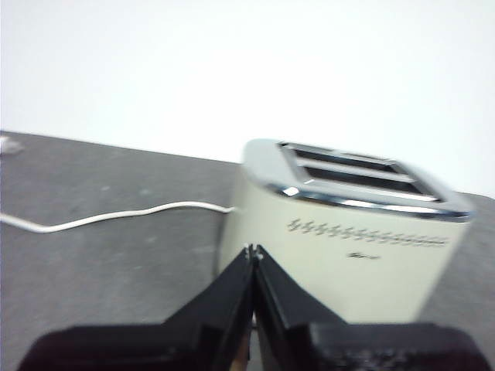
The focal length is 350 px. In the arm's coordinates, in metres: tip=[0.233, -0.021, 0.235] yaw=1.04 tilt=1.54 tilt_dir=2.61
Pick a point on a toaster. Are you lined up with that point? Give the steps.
Toaster: pixel (348, 239)
Going straight down, the gripper lands: below the picture
Error right in the picture ≈ 0.110 m
Error up in the picture ≈ 0.182 m
Picture right, in the arm's axes = (cos(yaw), sin(yaw)) = (cos(1.04), sin(1.04)) = (0.506, 0.862)
Picture up, in the arm's axes = (-sin(yaw), cos(yaw)) = (-0.862, 0.506)
Move = error right × picture right + error up × picture up = 0.110 × (0.506, 0.862) + 0.182 × (-0.862, 0.506) = (-0.101, 0.187) m
New position = tip + move = (0.233, -0.021) + (-0.101, 0.187) = (0.132, 0.166) m
Distance to move = √((-0.101)² + 0.187²) = 0.213 m
Lined up (within 0.02 m)? 0.213 ≥ 0.02, so no
